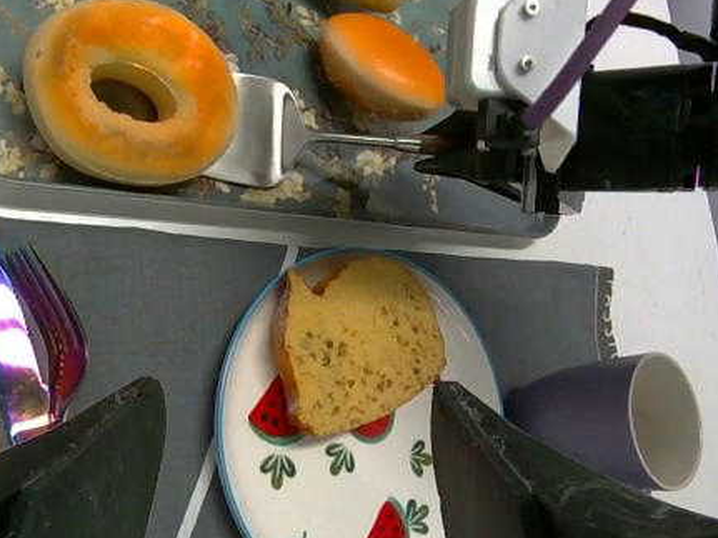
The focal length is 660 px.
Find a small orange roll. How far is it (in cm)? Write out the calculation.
Pixel: (382, 65)
Edges: (348, 102), (412, 38)
Size in pixels = sqrt((412 - 348)^2 + (102 - 38)^2) = 91 px
True size: about 5.5 cm
Depth = focal length * true size / size in pixels = 660 * 5.5 / 91 = 39.9 cm
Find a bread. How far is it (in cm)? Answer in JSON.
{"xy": [357, 340], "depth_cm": 35.1}
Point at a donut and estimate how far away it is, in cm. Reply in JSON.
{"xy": [129, 90], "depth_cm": 30.9}
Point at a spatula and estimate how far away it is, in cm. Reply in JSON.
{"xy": [275, 132], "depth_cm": 35.4}
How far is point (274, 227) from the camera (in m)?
0.374
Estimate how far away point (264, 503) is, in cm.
33.2
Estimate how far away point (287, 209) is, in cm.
37.8
